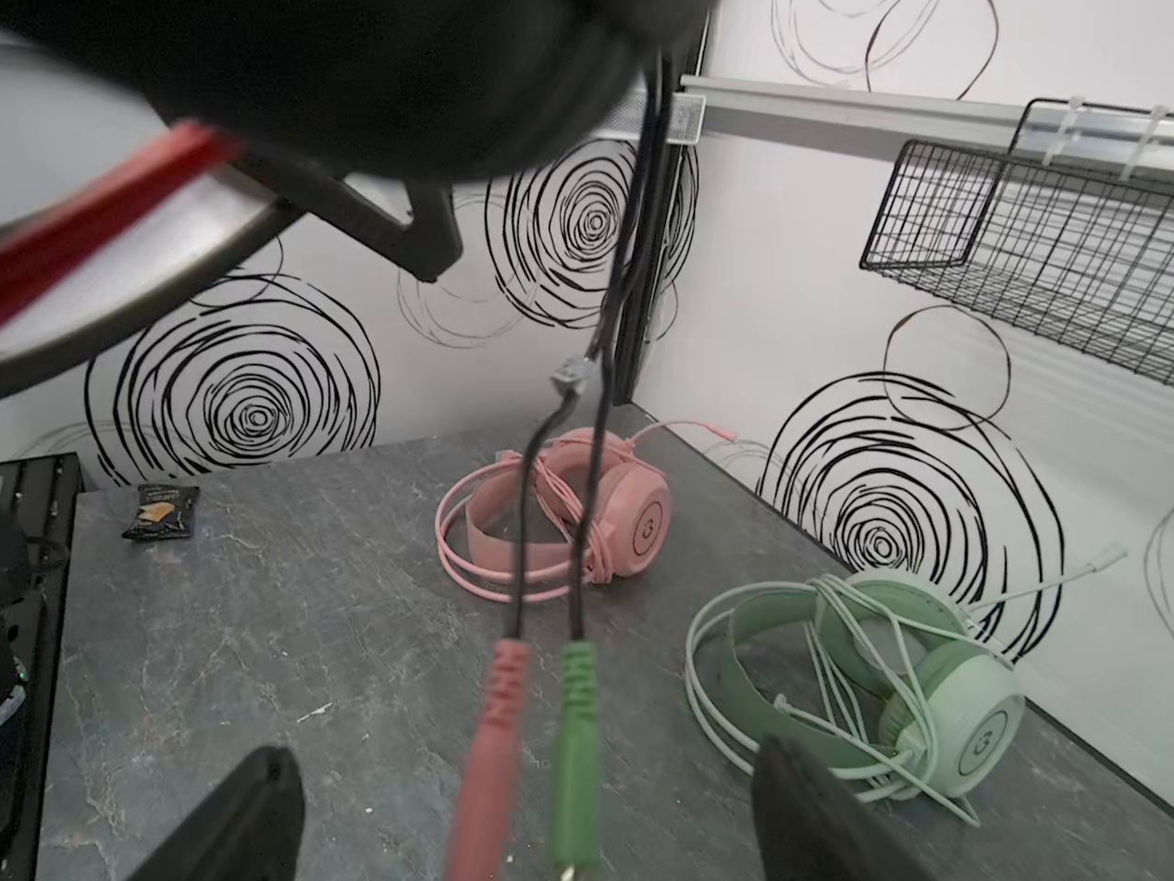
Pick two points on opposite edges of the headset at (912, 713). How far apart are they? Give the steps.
Physical span ≈ 15.3 cm
Edges: (899, 571), (920, 794)
Apparent span = √((920 − 899)² + (794 − 571)²) = 224 px
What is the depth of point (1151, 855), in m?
0.431
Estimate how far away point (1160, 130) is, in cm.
43.2
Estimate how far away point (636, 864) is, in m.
0.385
